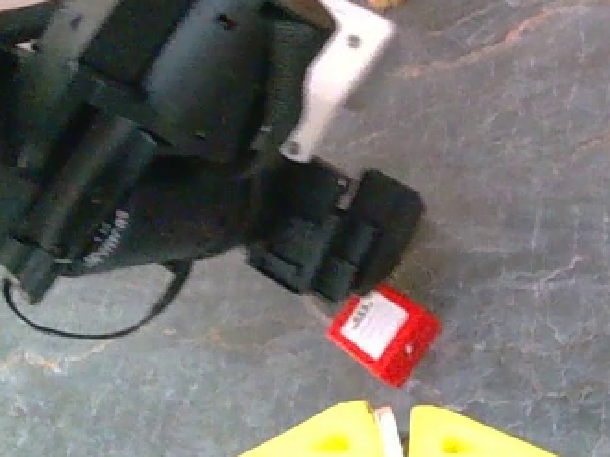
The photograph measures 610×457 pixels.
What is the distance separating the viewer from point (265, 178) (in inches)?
12.28

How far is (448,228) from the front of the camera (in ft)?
1.27

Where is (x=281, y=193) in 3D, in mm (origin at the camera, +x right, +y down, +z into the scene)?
(-10, -16, 329)

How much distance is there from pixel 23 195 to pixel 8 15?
84mm

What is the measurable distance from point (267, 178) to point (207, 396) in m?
0.18

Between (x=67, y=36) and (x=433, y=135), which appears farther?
(x=433, y=135)

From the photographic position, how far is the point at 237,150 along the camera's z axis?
25.2 cm

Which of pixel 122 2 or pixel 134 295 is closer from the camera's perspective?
pixel 122 2

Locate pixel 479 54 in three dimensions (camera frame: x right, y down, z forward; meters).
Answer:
(0.109, -0.108, 0.436)

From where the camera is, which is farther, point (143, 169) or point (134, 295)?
point (134, 295)

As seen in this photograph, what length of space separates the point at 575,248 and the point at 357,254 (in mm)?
104

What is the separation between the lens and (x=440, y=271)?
0.38 meters

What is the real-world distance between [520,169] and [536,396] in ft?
0.40

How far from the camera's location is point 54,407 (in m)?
0.53

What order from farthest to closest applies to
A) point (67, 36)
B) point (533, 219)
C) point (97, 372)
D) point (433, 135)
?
point (97, 372) → point (433, 135) → point (533, 219) → point (67, 36)

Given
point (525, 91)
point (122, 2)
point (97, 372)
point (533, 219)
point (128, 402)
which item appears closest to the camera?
point (122, 2)

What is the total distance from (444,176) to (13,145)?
240 mm

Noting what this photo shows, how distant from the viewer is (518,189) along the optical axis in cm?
37.0

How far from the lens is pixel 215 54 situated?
226mm

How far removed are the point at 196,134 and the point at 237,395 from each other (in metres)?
0.22

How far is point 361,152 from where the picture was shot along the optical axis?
460 mm

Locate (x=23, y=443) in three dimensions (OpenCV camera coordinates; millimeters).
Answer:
(-188, 144, 529)

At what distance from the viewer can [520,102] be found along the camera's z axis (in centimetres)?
39.7
